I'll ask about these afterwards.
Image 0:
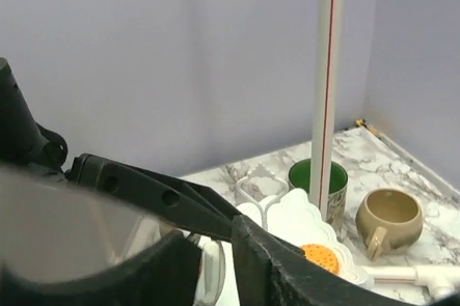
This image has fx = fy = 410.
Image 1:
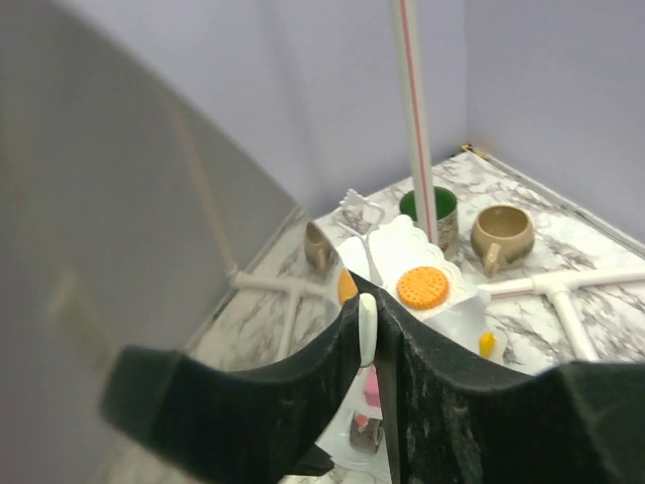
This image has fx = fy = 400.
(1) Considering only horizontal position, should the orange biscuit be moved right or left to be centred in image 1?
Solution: left
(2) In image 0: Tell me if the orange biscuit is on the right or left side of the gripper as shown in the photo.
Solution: right
